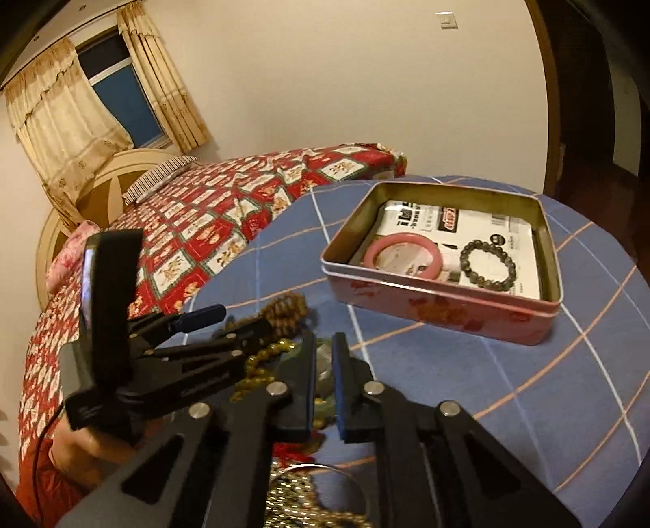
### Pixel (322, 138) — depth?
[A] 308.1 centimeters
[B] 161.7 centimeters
B

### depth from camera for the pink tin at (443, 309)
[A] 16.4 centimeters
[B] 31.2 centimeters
A

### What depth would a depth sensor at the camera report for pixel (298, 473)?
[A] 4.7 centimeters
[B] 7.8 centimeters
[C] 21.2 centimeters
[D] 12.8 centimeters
D

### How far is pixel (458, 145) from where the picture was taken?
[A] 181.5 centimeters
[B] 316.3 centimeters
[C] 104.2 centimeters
C

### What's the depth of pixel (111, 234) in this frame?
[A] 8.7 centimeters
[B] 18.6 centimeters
A

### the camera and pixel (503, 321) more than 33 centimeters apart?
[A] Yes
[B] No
B

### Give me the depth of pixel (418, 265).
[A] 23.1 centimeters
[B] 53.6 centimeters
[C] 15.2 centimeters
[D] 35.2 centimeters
A

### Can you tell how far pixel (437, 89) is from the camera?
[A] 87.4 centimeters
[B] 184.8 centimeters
A

